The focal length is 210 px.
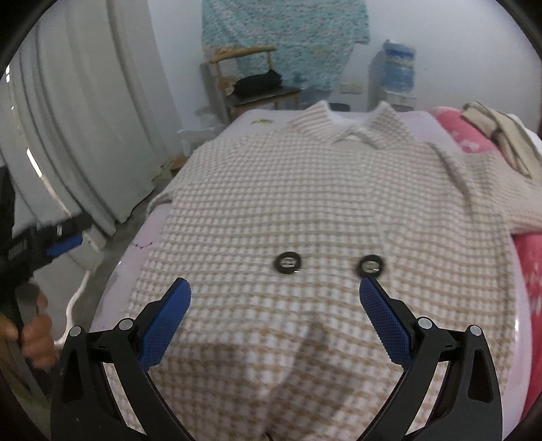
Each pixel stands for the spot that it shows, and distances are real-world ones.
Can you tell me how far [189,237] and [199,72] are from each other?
174.1 centimetres

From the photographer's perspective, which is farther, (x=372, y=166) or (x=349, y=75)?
(x=349, y=75)

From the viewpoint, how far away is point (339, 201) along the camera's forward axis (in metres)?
0.250

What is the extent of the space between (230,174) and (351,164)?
0.634ft

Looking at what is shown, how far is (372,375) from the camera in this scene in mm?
112

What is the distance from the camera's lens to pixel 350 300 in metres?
0.161

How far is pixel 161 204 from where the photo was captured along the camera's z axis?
0.321 metres

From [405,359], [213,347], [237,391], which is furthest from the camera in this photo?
[213,347]

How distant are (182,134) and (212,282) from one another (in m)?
1.384

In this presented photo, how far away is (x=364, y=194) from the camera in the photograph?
0.254 meters

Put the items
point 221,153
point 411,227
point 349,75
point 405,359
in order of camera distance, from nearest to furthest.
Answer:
1. point 405,359
2. point 411,227
3. point 221,153
4. point 349,75

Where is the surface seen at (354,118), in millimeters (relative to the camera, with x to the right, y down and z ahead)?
(199, -268, 463)

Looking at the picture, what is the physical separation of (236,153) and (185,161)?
0.875 meters

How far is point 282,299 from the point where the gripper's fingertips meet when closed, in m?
0.048

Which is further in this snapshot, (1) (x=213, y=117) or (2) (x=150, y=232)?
(1) (x=213, y=117)

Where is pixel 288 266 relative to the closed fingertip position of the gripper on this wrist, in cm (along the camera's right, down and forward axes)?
(0.9, 0.5, 6.8)

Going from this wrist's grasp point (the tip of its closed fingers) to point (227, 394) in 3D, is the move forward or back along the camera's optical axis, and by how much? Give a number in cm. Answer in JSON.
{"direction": "back", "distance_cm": 2.6}

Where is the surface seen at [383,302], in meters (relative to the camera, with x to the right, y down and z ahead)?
(0.048, 0.036, 0.081)

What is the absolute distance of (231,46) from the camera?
1190 millimetres

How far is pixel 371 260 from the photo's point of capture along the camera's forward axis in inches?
7.19

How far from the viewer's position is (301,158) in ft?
1.095

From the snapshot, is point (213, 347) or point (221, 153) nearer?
point (213, 347)

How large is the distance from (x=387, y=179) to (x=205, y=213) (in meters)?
0.266

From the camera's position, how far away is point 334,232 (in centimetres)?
21.6

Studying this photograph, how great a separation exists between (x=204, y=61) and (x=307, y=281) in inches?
76.14

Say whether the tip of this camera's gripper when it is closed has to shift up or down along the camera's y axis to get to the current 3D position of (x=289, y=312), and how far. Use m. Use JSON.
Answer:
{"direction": "down", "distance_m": 0.035}

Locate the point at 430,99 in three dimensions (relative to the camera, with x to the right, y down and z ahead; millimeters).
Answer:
(1230, -987, 1109)
